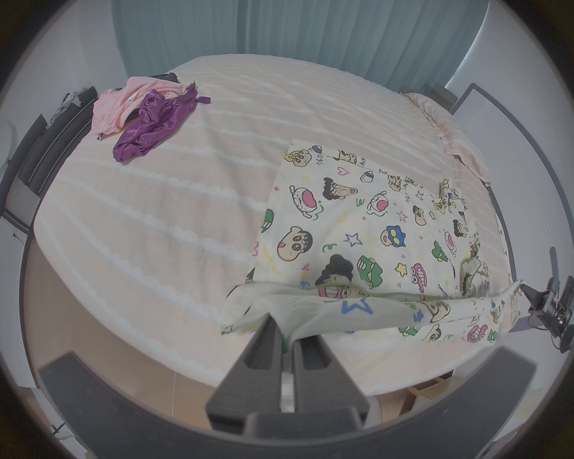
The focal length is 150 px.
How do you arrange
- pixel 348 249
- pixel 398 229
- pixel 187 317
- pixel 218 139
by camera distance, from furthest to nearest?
pixel 218 139 → pixel 398 229 → pixel 348 249 → pixel 187 317

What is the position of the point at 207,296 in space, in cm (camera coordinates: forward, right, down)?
(16.3, -9.3, 7.9)

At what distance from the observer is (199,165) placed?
0.236m

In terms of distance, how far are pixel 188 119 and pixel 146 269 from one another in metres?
0.351

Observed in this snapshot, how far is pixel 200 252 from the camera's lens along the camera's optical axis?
0.183 meters

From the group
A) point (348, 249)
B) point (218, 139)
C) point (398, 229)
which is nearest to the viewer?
point (348, 249)

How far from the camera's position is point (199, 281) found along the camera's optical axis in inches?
6.67

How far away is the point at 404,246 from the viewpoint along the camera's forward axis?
222mm

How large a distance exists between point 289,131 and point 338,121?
15.7 cm

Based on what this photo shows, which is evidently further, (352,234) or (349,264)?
(352,234)

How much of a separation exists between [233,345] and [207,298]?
2.48 inches

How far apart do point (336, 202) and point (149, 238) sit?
0.936 feet

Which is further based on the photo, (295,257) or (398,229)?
(398,229)

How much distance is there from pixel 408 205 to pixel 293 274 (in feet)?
0.872

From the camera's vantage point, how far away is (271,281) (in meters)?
0.171

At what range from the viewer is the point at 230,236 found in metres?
0.195

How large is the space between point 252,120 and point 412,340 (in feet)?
1.666

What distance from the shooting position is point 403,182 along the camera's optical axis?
0.276 meters

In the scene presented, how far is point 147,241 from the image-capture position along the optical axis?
0.581 feet

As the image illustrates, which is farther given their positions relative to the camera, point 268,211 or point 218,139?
point 218,139

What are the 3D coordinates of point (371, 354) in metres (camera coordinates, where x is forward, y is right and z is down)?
(0.153, 0.111, 0.163)

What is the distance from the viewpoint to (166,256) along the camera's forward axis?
174 mm

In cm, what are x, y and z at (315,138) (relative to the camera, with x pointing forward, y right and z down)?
(29.5, 6.1, -19.2)
